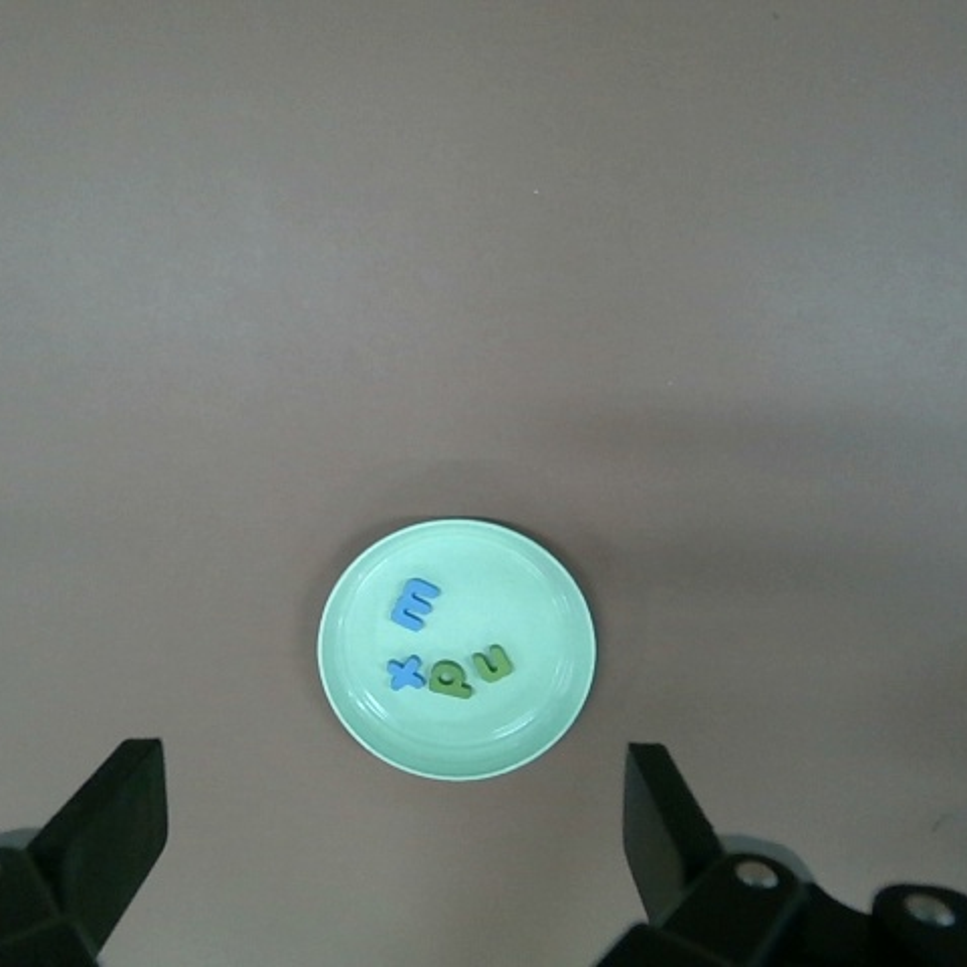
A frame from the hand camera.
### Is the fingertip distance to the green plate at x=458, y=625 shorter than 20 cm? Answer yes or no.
No.

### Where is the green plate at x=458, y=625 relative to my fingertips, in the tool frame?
Right 2.0 cm, down 7.3 cm and forward 41.2 cm.

